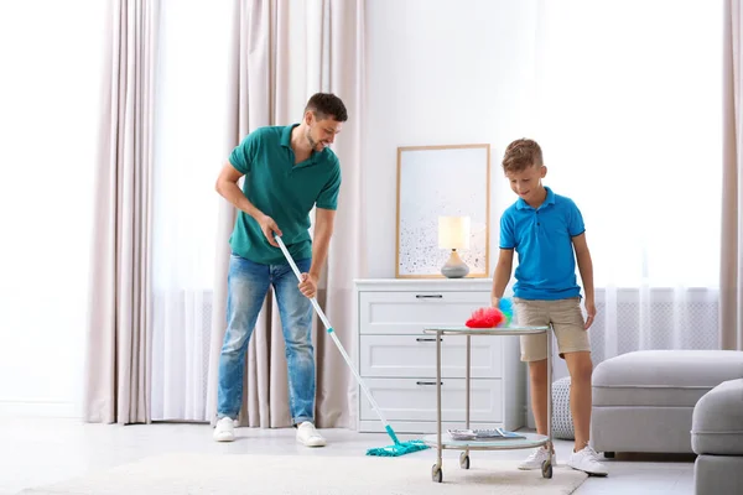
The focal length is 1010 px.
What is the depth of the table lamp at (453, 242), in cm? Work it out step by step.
Edges: (453, 216), (453, 278)
True span ≈ 29.2 cm
Span in pixels = 278 − 216 = 62 px
Distance from the camera = focal length × true span / span in pixels = 1010 × 29.2 / 62 = 475.7 cm
